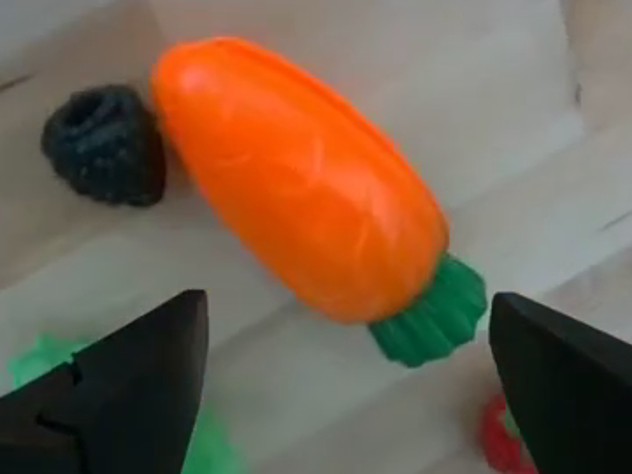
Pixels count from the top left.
Operator: What is the range offset of the point at (x=176, y=169) behind the orange carrot located at (x=299, y=174)? (in centimeters)
Robot: 2.4 cm.
Operator: Work out how far the point at (x=218, y=306) is from the camera's viewpoint.
(A) 15.2 cm
(B) 23.0 cm
Robot: A
Operator: What's the range from the camera to the point at (x=81, y=250)?
(A) 25.6 cm
(B) 13.4 cm
Robot: B
Operator: From where this photo was taken, how far away is the point at (x=578, y=276)?
(A) 9.1 cm
(B) 18.9 cm
Robot: B
Operator: Check whether the point at (x=71, y=204) lies at a greater depth than the point at (x=81, y=158).
(A) Yes
(B) No
Robot: A
Operator: How far away from the viewer does the point at (x=74, y=181) sit?
(A) 5.2 cm
(B) 2.4 cm
(C) 11.0 cm
(D) 1.1 cm
Robot: C
